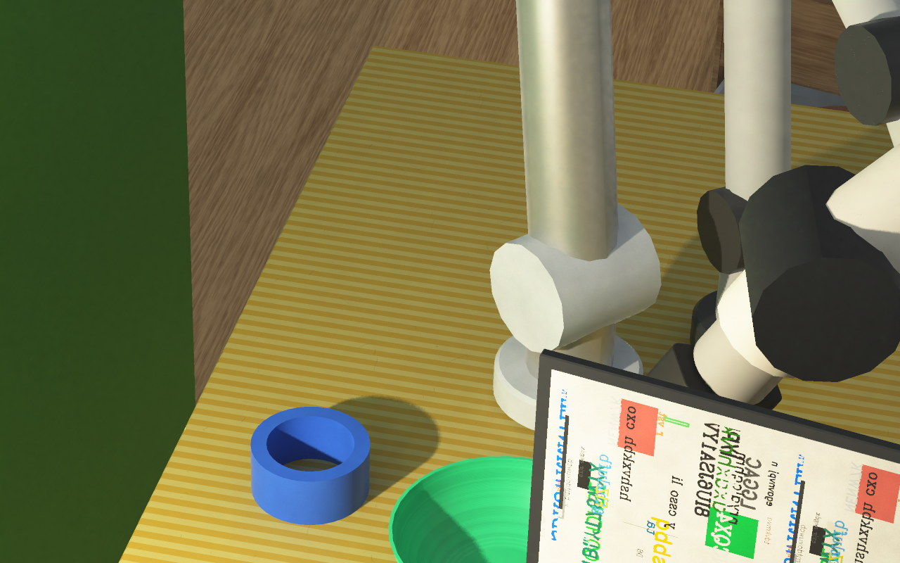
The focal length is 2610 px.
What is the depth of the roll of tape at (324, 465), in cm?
223.4
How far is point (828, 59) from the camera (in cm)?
389.1
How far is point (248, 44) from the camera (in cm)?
430.5
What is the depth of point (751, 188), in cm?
234.3
